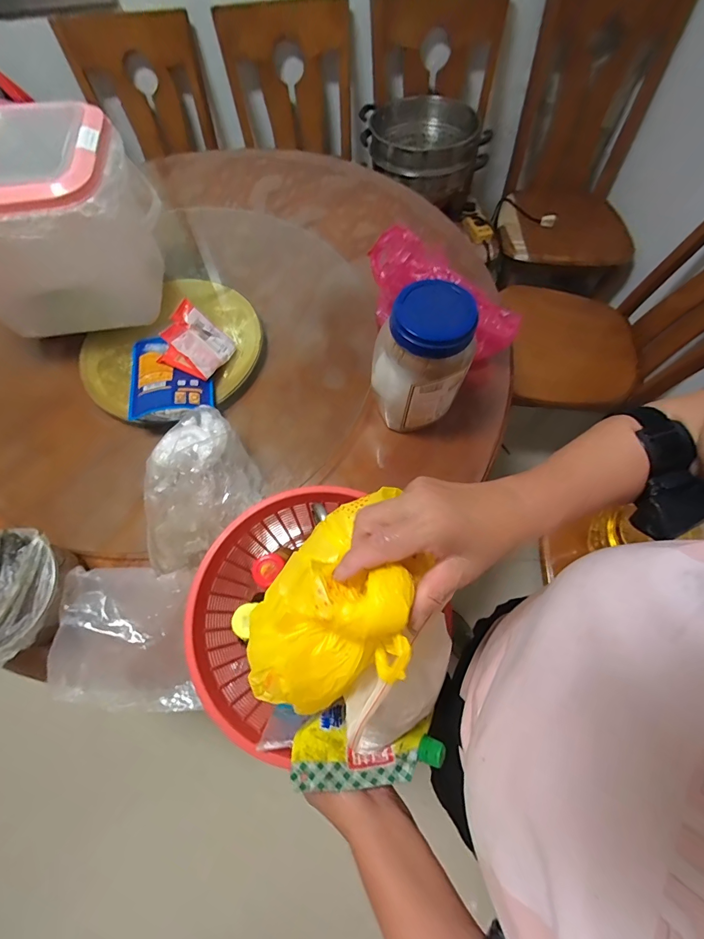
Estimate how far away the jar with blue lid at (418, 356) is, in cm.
55.9
